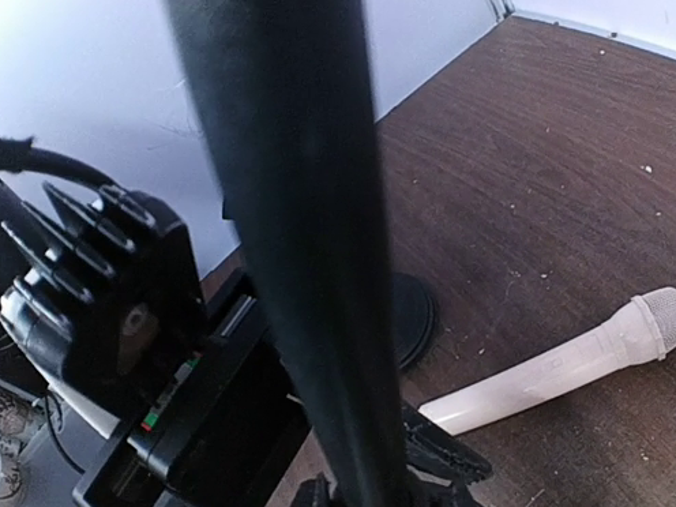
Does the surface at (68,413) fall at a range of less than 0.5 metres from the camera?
No
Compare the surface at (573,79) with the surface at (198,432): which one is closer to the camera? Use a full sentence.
Looking at the surface at (573,79) and the surface at (198,432), the camera sits closer to the surface at (198,432).
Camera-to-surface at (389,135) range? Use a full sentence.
The surface at (389,135) has a depth from the camera of 0.599 metres.
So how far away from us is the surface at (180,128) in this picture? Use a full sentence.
The range from the camera to the surface at (180,128) is 0.575 metres.
